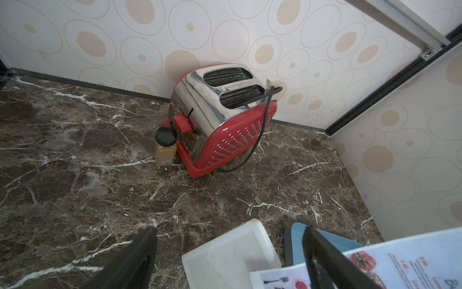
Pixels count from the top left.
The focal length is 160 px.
If the toaster were pushed sideways until it fit snugly against the menu, which way would it travel in the photo, right or left?
Answer:
right
If a grayscale depth render shows close things white and distant things black, which would be whiter, the small bottle seen at 166,134 or the menu?
Answer:
the menu
Suppose the image is a map with north at the bottom. Is the menu north of the toaster?
Answer:
yes
For a vector drawn from the small bottle seen at 166,134 to the menu in image coordinates, does its horizontal component point right or left?
Answer:
right
When handing tools across in bottom-to-top image order, which of the toaster or the menu passes over first?
Answer:
the menu
